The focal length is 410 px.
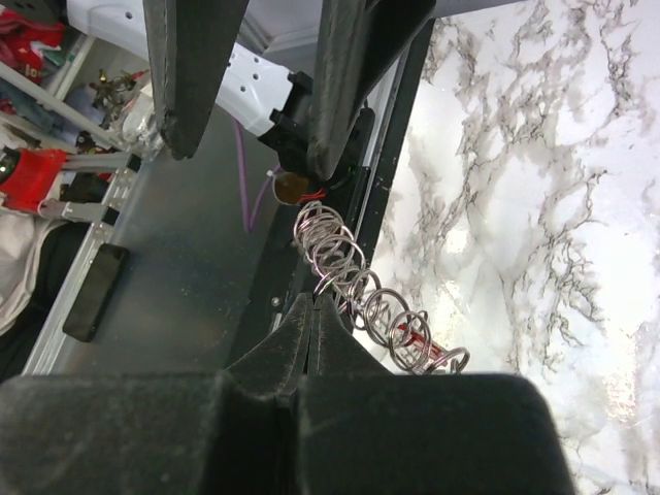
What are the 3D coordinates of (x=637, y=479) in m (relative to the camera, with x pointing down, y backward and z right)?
(0.171, -0.299, 0.227)

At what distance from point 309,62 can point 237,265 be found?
357 mm

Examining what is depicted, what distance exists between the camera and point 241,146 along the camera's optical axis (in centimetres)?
66.1

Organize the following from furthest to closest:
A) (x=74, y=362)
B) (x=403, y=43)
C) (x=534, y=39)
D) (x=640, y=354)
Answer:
(x=74, y=362)
(x=534, y=39)
(x=640, y=354)
(x=403, y=43)

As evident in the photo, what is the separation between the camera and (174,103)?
3.58 inches

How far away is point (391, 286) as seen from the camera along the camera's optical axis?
1.480 ft

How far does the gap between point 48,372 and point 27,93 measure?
165.3 centimetres

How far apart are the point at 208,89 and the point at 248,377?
0.243 feet

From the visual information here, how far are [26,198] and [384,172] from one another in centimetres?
84.3

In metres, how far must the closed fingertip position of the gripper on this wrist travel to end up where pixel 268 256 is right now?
0.408

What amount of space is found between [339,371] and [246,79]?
0.376m

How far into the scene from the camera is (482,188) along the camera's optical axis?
1.452 feet

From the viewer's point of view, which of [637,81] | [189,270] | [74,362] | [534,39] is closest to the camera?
[637,81]

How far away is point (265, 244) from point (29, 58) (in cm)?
180.9

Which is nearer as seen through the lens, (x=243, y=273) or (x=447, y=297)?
(x=447, y=297)

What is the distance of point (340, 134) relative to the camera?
9.3cm

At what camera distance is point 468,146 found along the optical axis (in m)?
0.469

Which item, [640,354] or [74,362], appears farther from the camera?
[74,362]

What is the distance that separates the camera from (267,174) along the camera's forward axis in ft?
1.998

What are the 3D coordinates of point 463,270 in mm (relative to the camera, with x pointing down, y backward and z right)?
(22, -419, 135)

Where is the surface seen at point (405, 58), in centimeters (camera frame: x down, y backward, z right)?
(-27.0, -56.8, 10.3)

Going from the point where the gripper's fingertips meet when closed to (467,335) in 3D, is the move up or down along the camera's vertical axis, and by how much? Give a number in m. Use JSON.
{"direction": "down", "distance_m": 0.064}

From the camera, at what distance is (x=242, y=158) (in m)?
0.650

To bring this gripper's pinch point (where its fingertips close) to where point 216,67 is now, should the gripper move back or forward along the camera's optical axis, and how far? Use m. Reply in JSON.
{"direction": "back", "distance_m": 0.041}

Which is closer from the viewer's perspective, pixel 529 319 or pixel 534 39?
pixel 529 319

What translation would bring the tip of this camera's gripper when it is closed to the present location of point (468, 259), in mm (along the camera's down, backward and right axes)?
(-10, -271, 147)

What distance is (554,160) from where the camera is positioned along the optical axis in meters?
0.415
